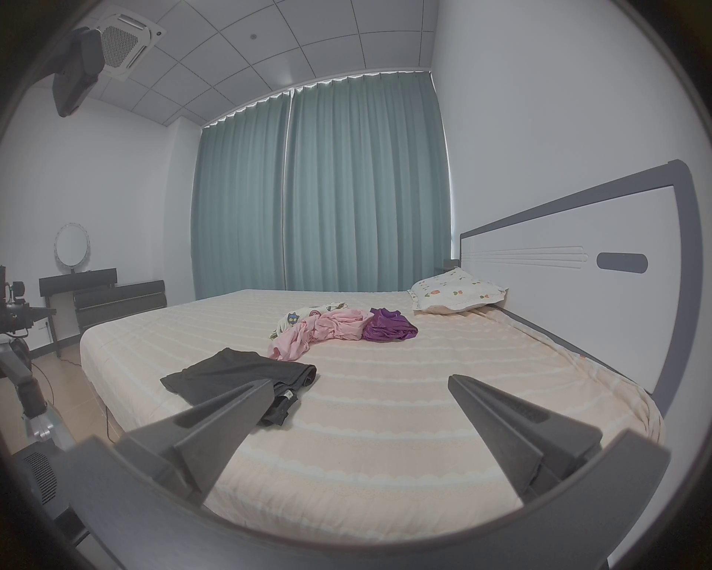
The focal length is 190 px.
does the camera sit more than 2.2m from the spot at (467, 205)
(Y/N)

N

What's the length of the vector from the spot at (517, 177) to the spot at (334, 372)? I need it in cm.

101.2

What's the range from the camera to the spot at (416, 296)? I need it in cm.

119.2

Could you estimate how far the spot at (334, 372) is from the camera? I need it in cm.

43.2

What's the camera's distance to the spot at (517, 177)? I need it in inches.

23.6

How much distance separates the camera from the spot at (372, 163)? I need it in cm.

171.0

